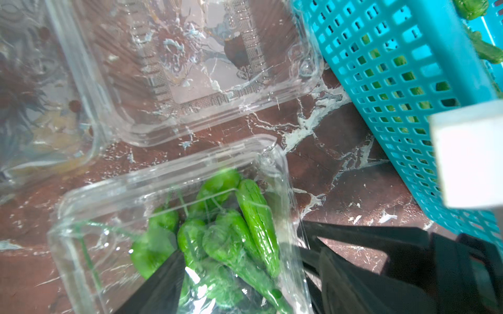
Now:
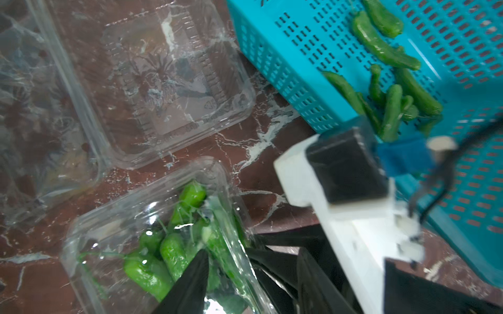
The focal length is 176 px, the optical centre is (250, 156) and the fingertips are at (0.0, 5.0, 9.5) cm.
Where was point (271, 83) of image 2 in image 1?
[325, 54]
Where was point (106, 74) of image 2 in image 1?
[107, 8]
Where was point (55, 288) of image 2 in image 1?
[28, 287]
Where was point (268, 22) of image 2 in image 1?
out of view
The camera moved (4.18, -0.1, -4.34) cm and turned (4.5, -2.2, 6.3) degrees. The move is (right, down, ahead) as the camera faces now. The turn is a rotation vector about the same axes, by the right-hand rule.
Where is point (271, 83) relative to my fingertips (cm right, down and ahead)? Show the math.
Same point in image 1: (325, 54)
Lens distortion: small
Without the rotation = (325, 54) rotated by (-4.5, 2.2, -6.3) degrees = (319, 63)
Parallax in x = 319 - 271 = 48 px
Pixels from centre = 319 - 250 = 69 px
Depth = (focal length * move right - pixels from centre * move ahead) / parallax = (176 * 4.18 - 69 * (-4.34)) / 48 = (735.68 - (-299.46)) / 48 = 1035.14 / 48 = 21.6 cm
Right of the camera ~ 2.6 cm
Down from the camera ~ -8.4 cm
From the fingertips = (right, down, depth) - fingertips = (2.6, -8.4, 21.6) - (0.0, 5.0, 9.5) = (2.6, -13.4, 12.1) cm
Would the fingertips close on that exact spot? no
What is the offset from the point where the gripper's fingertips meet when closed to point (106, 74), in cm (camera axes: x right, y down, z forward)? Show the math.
Same point in image 1: (107, 8)
Lens distortion: small
Without the rotation = (107, 8) rotated by (-4.5, 2.2, -6.3) degrees = (112, 48)
Parallax in y = 48 - 74 = -26 px
Pixels from centre = 48 - 156 = -108 px
Depth = (focal length * move down - pixels from centre * move ahead) / parallax = (176 * (-0.1) - (-108) * (-4.34)) / (-26) = (-17.6 - 468.72) / (-26) = -486.32 / (-26) = 18.7 cm
Right of the camera ~ -15.4 cm
Down from the camera ~ -8.1 cm
From the fingertips = (right, down, depth) - fingertips = (-15.4, -8.1, 18.7) - (0.0, 5.0, 9.5) = (-15.4, -13.1, 9.2) cm
Would the fingertips close on that exact spot? no
